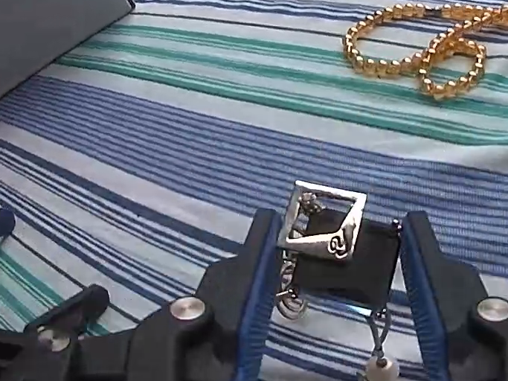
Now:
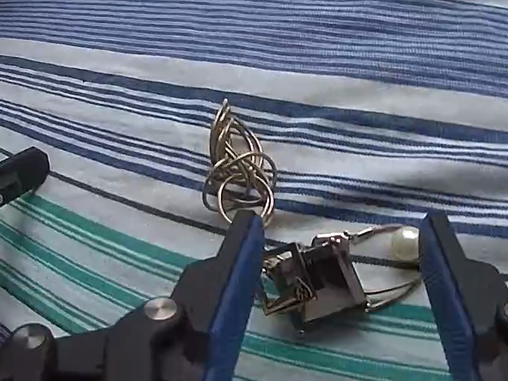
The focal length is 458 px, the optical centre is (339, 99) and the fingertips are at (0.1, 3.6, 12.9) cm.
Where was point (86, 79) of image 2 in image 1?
[141, 215]
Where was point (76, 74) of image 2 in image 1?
[131, 207]
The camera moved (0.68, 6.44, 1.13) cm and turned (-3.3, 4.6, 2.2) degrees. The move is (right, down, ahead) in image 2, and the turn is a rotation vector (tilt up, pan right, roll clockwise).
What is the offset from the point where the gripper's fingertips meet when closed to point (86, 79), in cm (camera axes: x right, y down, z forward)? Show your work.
In image 1: (141, 215)
Lens distortion: too large to triangulate
Depth ≈ 20.9 cm
Right of the camera ≈ -13.0 cm
Down from the camera ≈ -1.0 cm
Offset = (right, down, depth) − fingertips = (-13.0, -1.0, 20.9) − (0.1, 3.6, 12.9) = (-13.1, -4.6, 8.0) cm
Between the fingers? no
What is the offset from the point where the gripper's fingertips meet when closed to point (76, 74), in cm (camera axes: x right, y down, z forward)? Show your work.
In image 1: (131, 207)
Lens distortion: too large to triangulate
Depth ≈ 21.3 cm
Right of the camera ≈ -13.9 cm
Down from the camera ≈ -1.3 cm
Offset = (right, down, depth) − fingertips = (-13.9, -1.3, 21.3) − (0.1, 3.6, 12.9) = (-14.0, -4.9, 8.4) cm
Between the fingers? no
